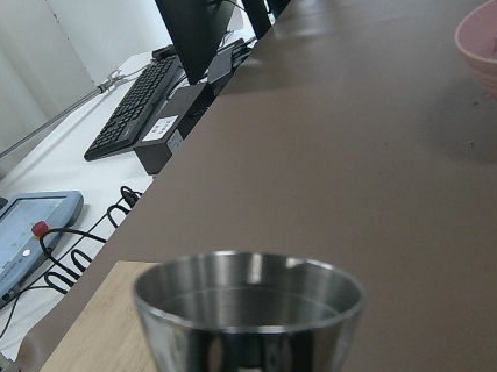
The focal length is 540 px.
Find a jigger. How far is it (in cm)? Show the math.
Pixel: (245, 352)
Endpoints: (150, 354), (345, 354)
Size in the image = 345 − 150 = 195 px
Actual size ≈ 6.6 cm
Depth = focal length × actual size / size in the image = 540 × 6.6 / 195 = 18.3 cm
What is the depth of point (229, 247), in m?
0.623
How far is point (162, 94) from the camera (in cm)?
133.9
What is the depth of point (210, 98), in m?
1.151
